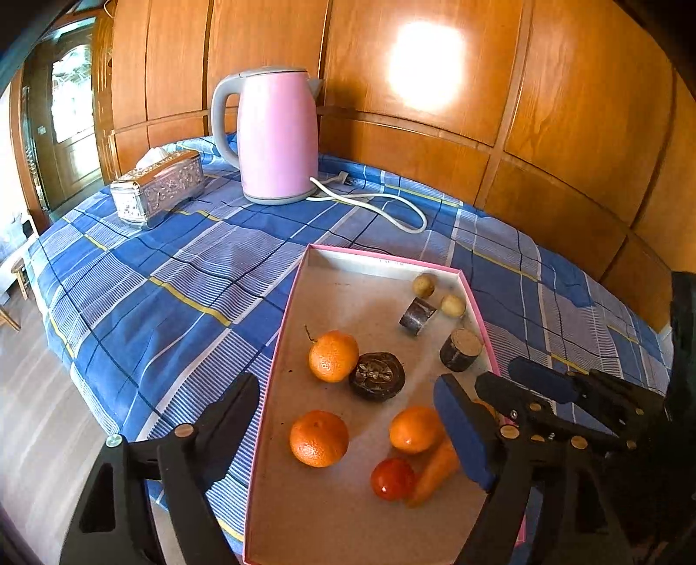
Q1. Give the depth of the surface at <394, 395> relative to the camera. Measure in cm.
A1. That's 19.5 centimeters.

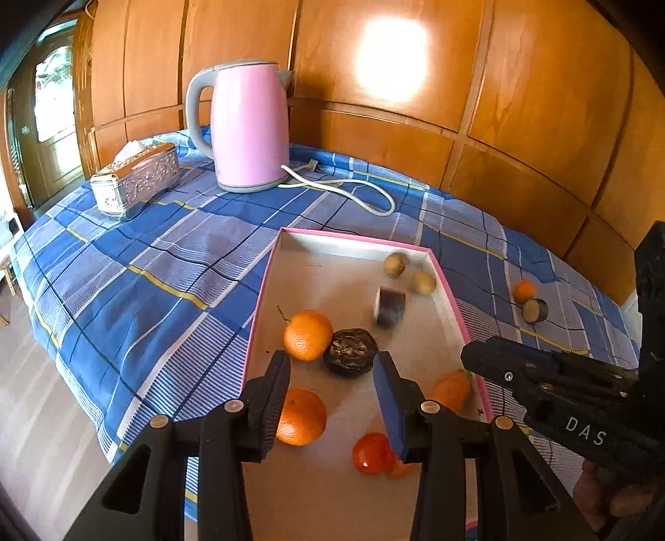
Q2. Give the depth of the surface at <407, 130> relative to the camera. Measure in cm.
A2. That's 43.3 centimeters.

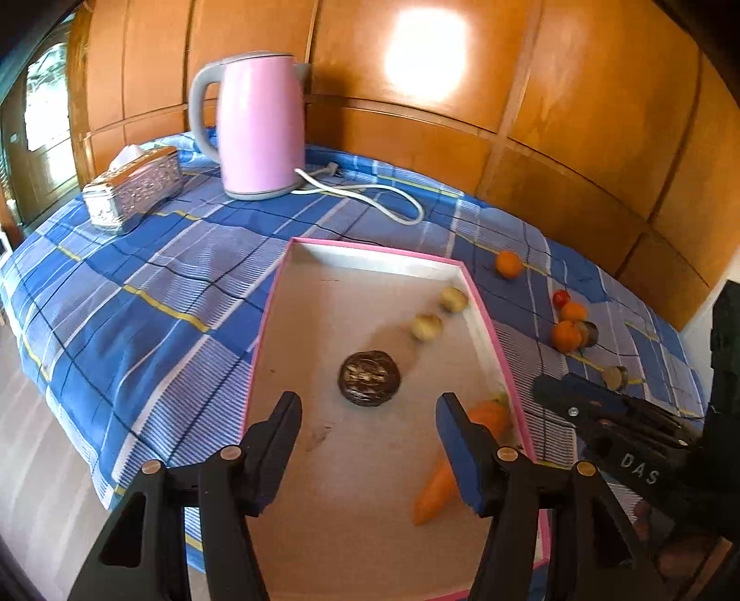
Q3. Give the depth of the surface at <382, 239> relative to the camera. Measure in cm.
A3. That's 35.7 centimeters.

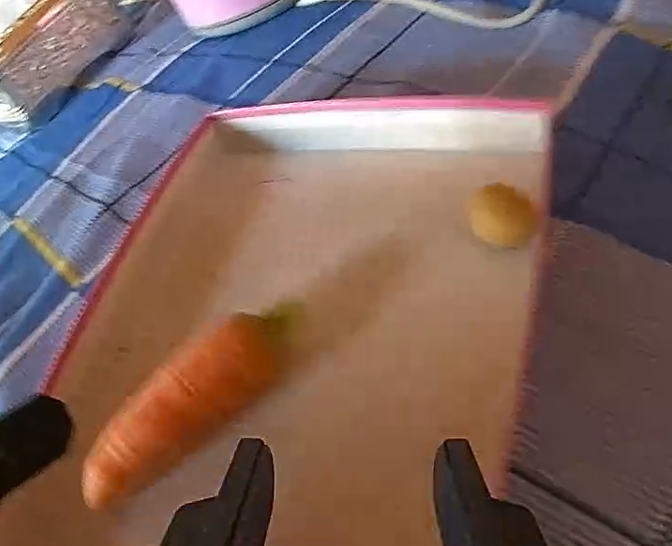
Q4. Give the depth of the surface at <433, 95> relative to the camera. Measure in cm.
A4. That's 31.4 centimeters.

